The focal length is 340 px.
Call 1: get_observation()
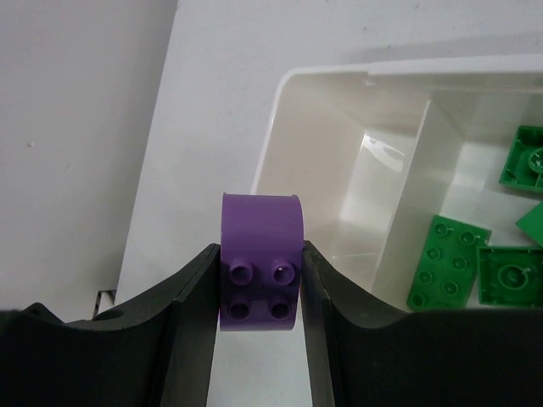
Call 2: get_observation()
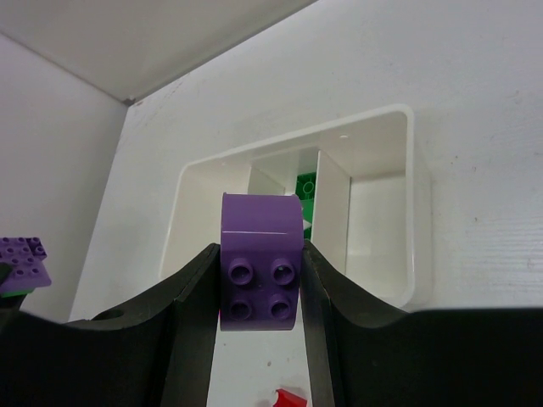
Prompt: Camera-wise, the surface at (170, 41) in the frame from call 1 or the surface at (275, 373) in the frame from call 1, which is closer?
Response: the surface at (275, 373) in the frame from call 1

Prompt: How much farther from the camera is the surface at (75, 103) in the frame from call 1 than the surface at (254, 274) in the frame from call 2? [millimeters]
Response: 454 mm

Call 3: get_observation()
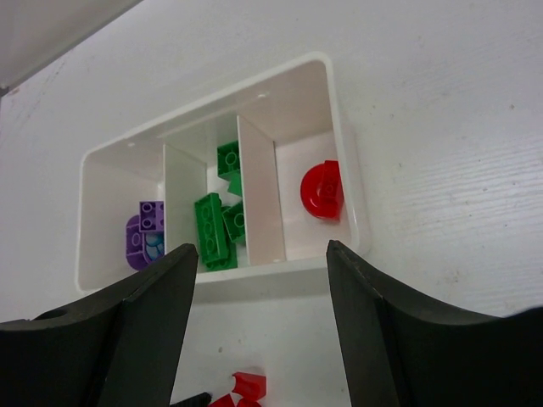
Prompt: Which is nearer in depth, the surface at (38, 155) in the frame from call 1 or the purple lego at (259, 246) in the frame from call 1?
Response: the purple lego at (259, 246) in the frame from call 1

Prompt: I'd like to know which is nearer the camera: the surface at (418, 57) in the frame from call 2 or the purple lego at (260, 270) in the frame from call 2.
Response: the purple lego at (260, 270) in the frame from call 2

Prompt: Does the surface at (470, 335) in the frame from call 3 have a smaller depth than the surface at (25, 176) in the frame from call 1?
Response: yes

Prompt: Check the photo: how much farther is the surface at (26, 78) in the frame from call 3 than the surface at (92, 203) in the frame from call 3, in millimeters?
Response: ~311 mm

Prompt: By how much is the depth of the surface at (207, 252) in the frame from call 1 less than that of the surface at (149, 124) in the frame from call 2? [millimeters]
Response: 581 mm

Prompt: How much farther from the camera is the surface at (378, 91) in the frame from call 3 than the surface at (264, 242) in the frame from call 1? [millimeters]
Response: 168 mm

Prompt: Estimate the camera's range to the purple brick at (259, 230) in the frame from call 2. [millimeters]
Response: ~127 mm

